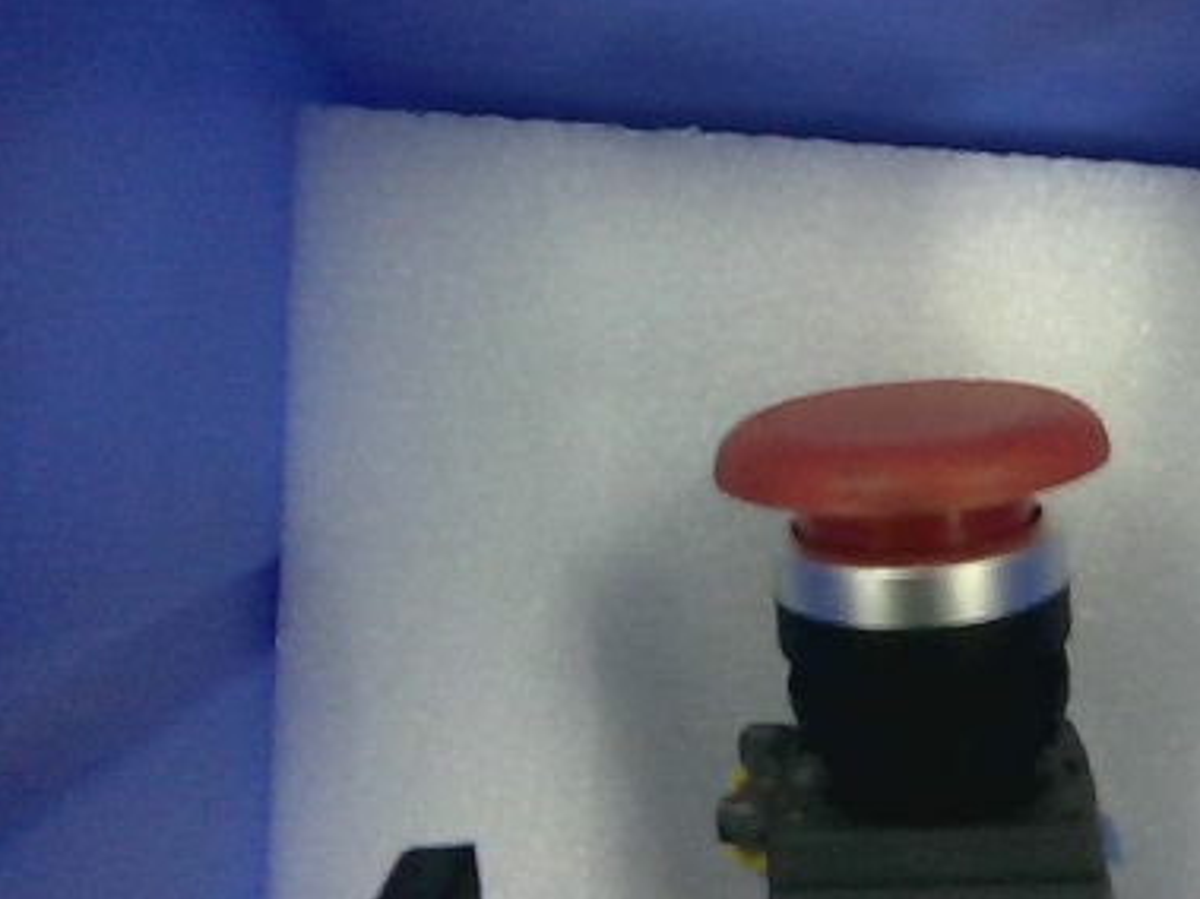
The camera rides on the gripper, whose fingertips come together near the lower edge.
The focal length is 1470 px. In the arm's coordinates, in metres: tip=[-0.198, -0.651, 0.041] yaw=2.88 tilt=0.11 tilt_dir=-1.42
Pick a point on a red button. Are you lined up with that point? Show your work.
Red button: at (894, 473)
Where the gripper would land: (922, 875)
Gap right in the picture ~ -0.002 m
Gap up in the picture ~ 0.046 m
Picture right, in the arm's axes = (cos(yaw), sin(yaw)) = (cos(2.88), sin(2.88)) = (-0.966, 0.259)
Picture up, in the arm's axes = (-sin(yaw), cos(yaw)) = (-0.259, -0.966)
Move = gap right * picture right + gap up * picture up = -0.002 * (-0.966, 0.259) + 0.046 * (-0.259, -0.966) = (-0.010, -0.045) m
Target = tip + move = (-0.198, -0.651) + (-0.010, -0.045) = (-0.208, -0.696) m
Distance to move = sqrt((-0.010)**2 + (-0.045)**2) = 0.046 m
Lined up (within 0.02 m)? 0.046 >= 0.02, so no
